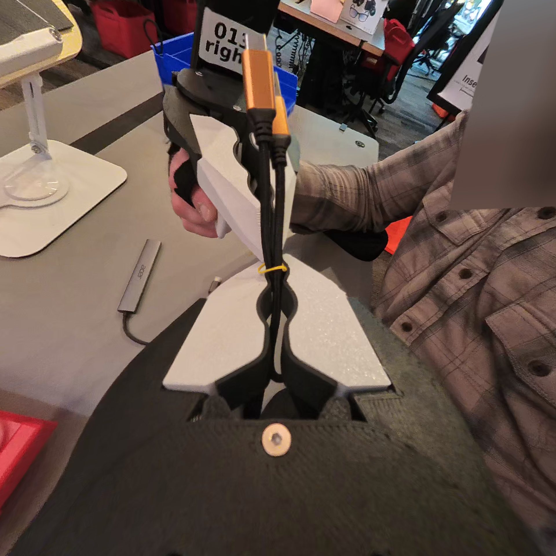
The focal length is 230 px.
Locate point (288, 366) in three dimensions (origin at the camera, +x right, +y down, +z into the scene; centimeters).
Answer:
(0.3, 2.8, 7.3)

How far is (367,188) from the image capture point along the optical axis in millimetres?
417

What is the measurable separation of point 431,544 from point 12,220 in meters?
0.505

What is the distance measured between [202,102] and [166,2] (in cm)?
369.6

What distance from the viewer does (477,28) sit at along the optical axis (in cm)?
48.4

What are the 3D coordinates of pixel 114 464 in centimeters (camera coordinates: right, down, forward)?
(-3.4, 3.9, 4.8)

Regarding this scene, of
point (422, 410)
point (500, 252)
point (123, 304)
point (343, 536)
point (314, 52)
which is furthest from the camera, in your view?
point (314, 52)

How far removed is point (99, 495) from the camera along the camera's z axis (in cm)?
4.2

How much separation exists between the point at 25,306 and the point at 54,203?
0.558 ft

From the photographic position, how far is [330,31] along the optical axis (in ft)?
4.416

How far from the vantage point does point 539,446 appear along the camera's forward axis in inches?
8.50

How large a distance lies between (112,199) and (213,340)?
0.437m

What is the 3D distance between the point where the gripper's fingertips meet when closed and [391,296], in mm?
271

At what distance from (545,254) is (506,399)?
146 mm

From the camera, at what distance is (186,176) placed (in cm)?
15.9

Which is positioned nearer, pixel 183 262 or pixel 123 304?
pixel 123 304

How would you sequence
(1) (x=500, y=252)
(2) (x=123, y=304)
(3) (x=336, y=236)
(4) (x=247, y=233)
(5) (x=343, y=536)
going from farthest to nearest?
1. (3) (x=336, y=236)
2. (2) (x=123, y=304)
3. (1) (x=500, y=252)
4. (4) (x=247, y=233)
5. (5) (x=343, y=536)

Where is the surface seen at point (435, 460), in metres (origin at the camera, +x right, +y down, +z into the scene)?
(0.033, 0.038, 0.049)

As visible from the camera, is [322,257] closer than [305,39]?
Yes

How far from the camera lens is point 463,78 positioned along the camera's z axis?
53.2 centimetres

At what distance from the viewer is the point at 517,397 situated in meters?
0.222

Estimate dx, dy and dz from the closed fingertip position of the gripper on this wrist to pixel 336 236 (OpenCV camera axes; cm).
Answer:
(11.8, -7.3, 33.1)

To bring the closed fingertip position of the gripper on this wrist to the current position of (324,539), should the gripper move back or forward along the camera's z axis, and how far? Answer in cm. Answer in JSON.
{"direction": "back", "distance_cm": 10.5}

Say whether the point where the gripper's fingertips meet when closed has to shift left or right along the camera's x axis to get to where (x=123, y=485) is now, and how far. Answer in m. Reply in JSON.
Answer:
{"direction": "left", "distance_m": 0.028}

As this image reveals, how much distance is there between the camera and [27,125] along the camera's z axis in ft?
1.395

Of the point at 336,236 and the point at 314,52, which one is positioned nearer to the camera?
the point at 336,236

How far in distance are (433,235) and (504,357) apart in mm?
168
